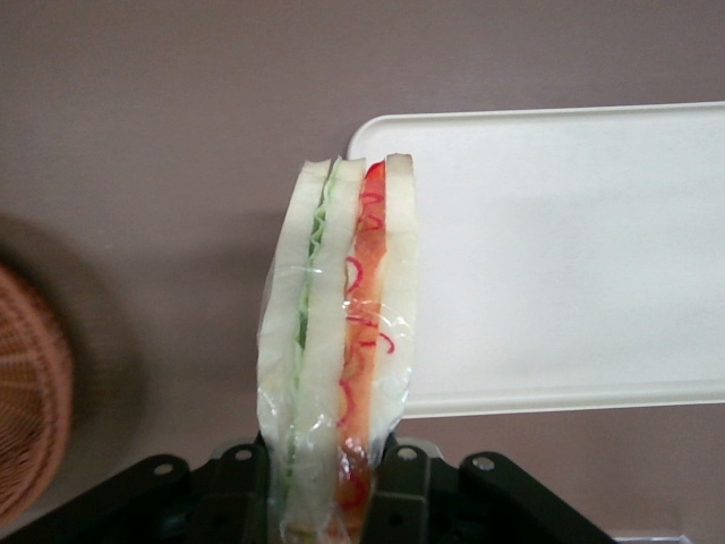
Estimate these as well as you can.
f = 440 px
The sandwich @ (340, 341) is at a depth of 13.3 cm.
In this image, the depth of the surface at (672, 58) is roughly 35.3 cm.
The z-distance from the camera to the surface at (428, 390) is 40.7 cm.
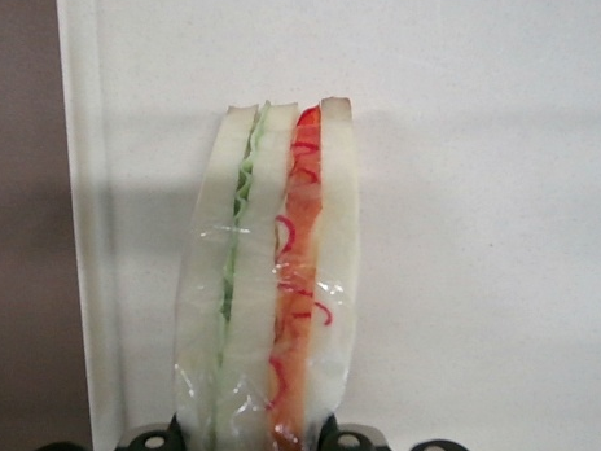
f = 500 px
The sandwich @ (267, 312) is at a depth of 12.5 cm.
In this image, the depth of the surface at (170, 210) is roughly 21.7 cm.
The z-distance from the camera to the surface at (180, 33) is 20.4 cm.
